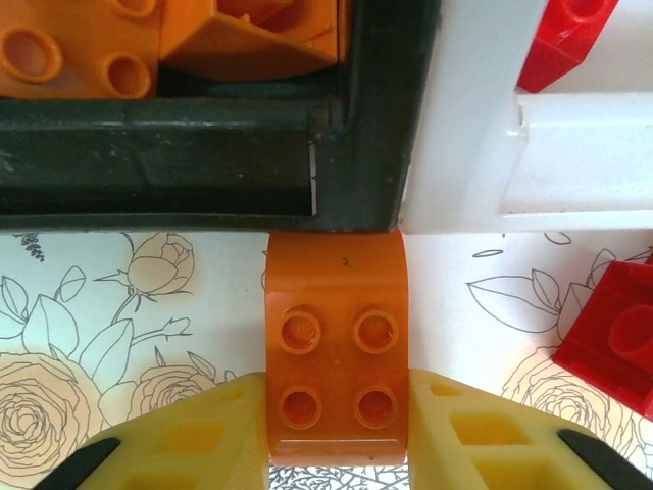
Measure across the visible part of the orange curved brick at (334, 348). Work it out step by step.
Actual span ≈ 3.0 cm
Endpoints: (266, 348), (407, 348)
Span in pixels = 407 - 266 = 141 px
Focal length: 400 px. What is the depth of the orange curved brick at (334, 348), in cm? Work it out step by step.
Depth = focal length · actual span / span in pixels = 400 · 3.0 / 141 = 8.5 cm
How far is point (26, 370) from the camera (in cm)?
10.8
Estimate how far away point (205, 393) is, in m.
0.080
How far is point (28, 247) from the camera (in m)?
0.106
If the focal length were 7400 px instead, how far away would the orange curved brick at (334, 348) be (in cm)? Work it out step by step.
Depth = focal length · actual span / span in pixels = 7400 · 3.0 / 141 = 157.4 cm
